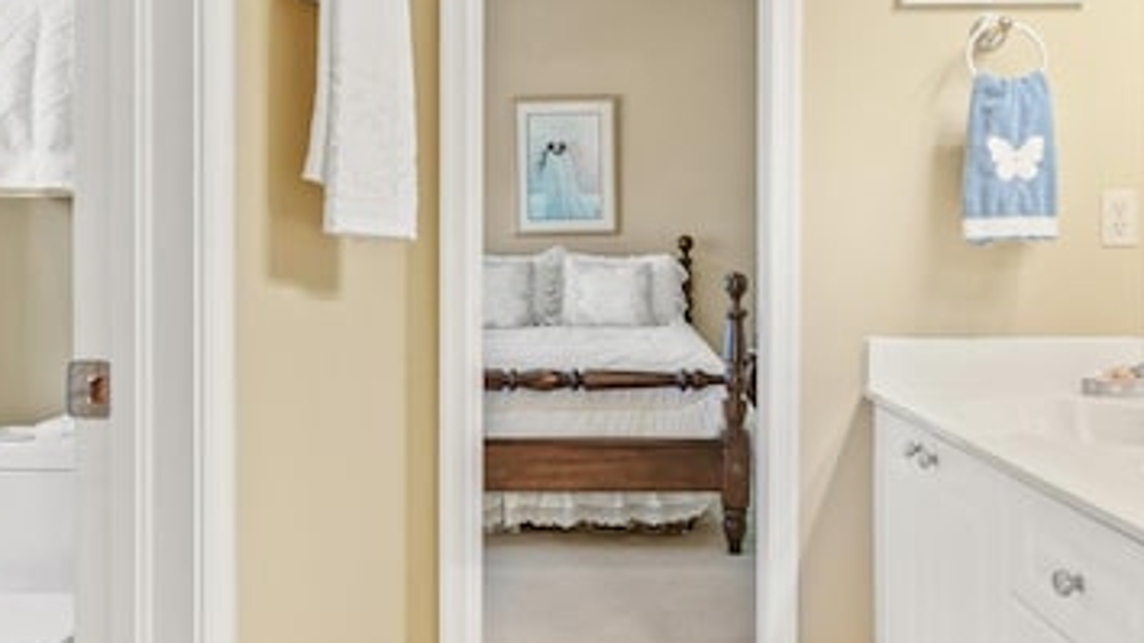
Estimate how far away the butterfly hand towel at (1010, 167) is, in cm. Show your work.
Edges: (1009, 75), (1009, 241)
True size ≈ 34.6 cm
Size in pixels = 241 - 75 = 166 px
Focal length ≈ 940 px
Distance = focal length × true size / size in pixels = 940 × 34.6 / 166 = 195.9 cm
